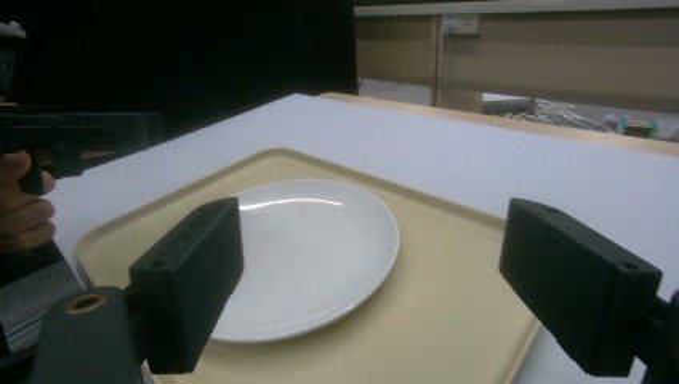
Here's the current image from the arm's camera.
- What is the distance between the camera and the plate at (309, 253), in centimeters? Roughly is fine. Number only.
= 30
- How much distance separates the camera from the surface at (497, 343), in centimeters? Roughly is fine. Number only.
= 22
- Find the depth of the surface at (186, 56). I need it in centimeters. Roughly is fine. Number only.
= 67
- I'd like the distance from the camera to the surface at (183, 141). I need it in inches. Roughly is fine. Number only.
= 22
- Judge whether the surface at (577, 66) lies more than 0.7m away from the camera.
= yep
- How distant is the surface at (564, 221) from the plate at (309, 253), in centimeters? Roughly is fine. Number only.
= 24
